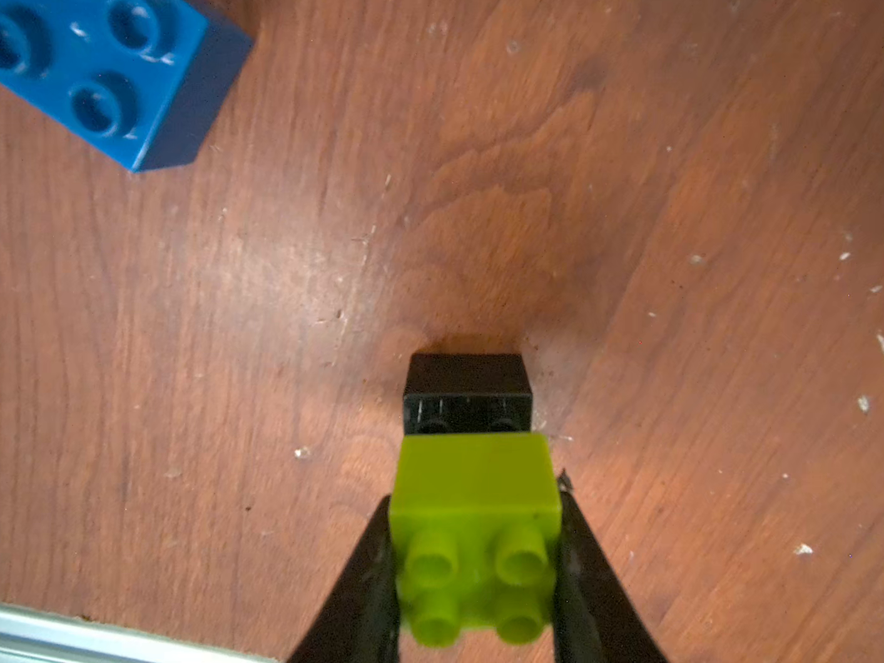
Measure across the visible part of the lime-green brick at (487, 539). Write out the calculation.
Actual span ≈ 3.0 cm
Edges: (392, 541), (558, 538)
Span in pixels = sqrt((558 - 392)^2 + (541 - 538)^2) = 166 px
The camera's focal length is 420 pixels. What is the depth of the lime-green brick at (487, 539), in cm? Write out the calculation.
Depth = focal length * actual span / span in pixels = 420 * 3.0 / 166 = 7.6 cm
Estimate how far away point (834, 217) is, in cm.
11.2
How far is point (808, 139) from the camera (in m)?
0.105
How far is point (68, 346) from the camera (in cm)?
11.0
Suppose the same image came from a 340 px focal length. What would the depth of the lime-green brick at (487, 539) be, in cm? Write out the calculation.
Depth = focal length * actual span / span in pixels = 340 * 3.0 / 166 = 6.1 cm
